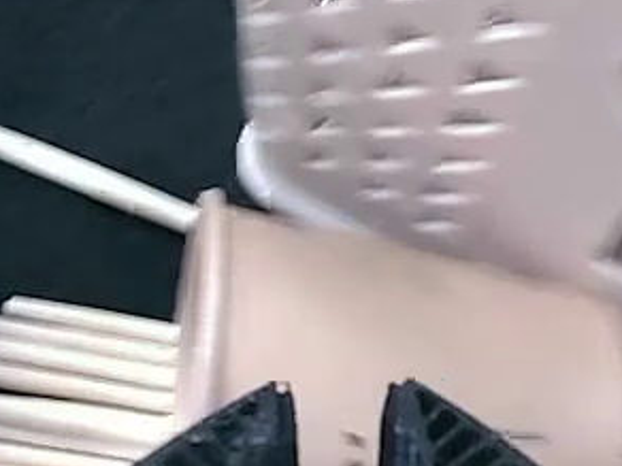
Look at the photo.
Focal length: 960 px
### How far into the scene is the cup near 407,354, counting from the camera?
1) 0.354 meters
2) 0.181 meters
2

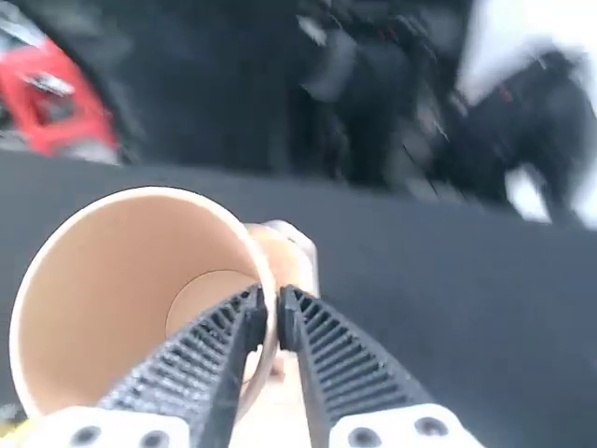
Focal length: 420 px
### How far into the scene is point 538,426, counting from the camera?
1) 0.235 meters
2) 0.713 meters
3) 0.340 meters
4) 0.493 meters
3

